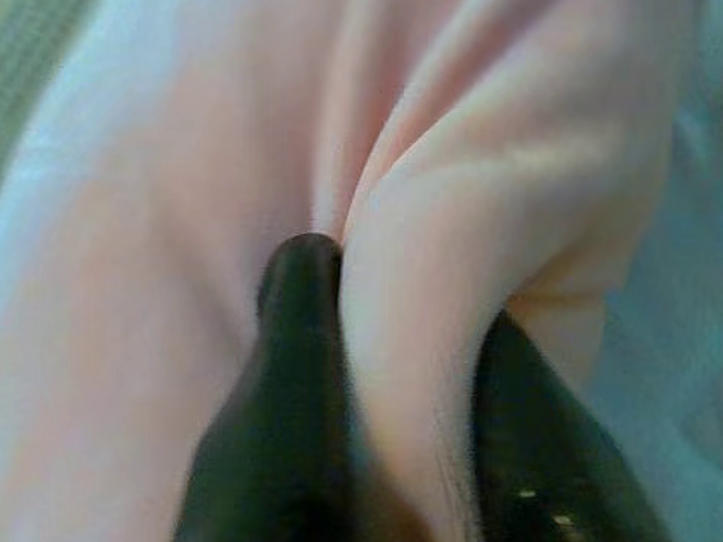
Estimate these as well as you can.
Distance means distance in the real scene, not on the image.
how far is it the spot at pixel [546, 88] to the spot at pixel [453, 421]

0.070 metres

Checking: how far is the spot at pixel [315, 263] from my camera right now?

0.082 metres

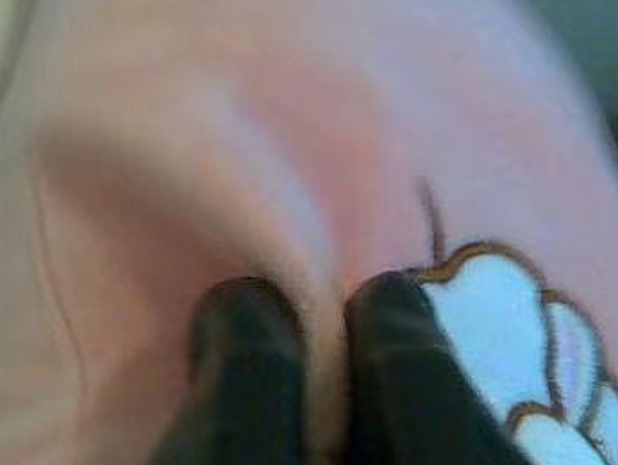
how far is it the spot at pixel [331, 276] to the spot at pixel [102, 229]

0.041 metres

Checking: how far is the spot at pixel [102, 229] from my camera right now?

0.116 metres

